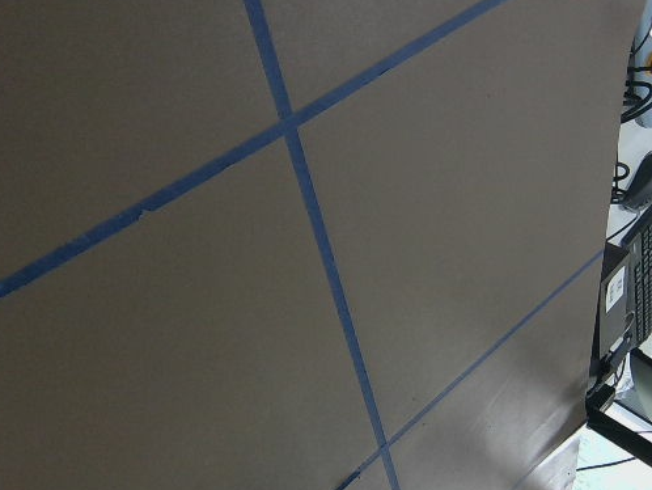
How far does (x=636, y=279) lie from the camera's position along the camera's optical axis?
1.17 meters

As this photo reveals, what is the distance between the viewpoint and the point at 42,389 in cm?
35.5

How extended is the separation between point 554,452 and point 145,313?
86.7 cm

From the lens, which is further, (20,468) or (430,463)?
(430,463)

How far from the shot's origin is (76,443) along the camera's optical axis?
15.14 inches

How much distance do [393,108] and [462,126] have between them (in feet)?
0.28

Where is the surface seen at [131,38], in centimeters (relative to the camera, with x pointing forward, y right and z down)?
(30.6, -9.4, -10.0)

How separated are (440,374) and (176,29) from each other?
1.491 feet

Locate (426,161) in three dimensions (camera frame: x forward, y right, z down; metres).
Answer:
(0.481, 0.080, -0.066)

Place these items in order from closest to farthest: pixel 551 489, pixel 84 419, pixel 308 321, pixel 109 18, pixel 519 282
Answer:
pixel 109 18, pixel 84 419, pixel 308 321, pixel 519 282, pixel 551 489

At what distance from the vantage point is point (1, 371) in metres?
0.34

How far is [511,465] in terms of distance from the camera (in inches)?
35.59

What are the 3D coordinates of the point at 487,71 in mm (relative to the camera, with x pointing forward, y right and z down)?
(482, 128, -138)

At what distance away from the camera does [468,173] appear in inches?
20.52

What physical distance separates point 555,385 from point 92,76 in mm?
790

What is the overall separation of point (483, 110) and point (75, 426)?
0.38 metres

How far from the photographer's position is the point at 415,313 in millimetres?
564

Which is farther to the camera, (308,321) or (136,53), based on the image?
(308,321)

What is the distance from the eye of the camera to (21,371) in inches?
13.47

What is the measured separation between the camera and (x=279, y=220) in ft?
1.35

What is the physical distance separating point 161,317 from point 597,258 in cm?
60.5

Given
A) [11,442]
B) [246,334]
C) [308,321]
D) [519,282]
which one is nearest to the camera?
[11,442]

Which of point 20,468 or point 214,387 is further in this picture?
point 214,387
